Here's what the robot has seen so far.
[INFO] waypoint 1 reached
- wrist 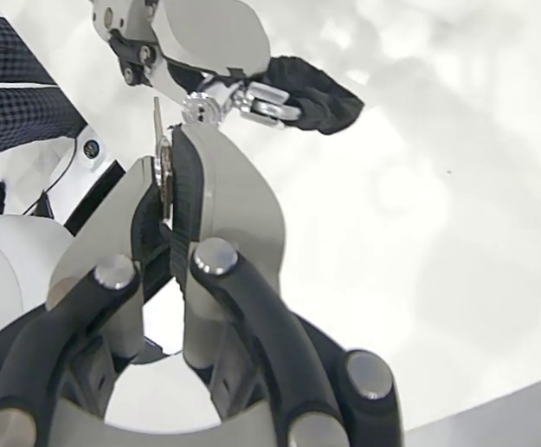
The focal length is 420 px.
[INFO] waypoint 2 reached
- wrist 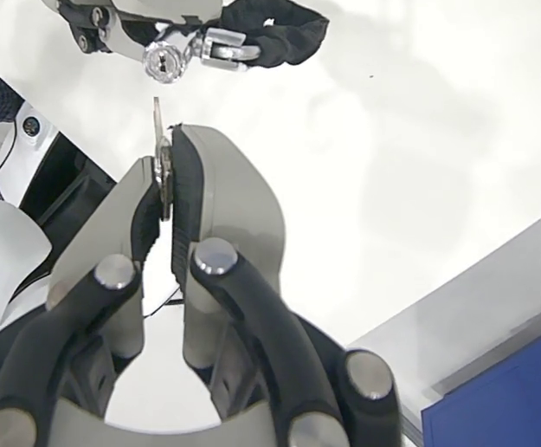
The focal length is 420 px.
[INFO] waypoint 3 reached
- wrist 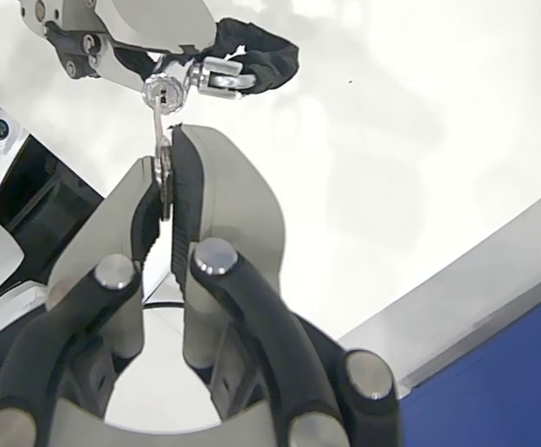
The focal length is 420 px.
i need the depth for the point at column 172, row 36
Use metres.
0.166 m
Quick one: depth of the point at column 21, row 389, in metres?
0.059 m
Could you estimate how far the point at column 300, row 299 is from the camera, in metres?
0.606 m
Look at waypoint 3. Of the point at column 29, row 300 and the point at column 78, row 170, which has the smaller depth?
The point at column 78, row 170
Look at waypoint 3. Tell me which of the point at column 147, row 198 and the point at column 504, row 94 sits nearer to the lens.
The point at column 147, row 198
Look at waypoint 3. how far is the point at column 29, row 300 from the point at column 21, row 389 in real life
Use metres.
0.714 m
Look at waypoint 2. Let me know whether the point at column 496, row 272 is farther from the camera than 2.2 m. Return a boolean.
False
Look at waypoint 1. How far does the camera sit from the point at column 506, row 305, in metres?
0.509 m
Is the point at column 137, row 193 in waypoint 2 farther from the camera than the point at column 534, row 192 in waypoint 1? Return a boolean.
False
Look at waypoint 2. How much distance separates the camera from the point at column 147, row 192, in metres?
0.109 m
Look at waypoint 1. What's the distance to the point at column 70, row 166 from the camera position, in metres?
0.960 m
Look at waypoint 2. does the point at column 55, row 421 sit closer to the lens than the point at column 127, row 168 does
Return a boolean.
True
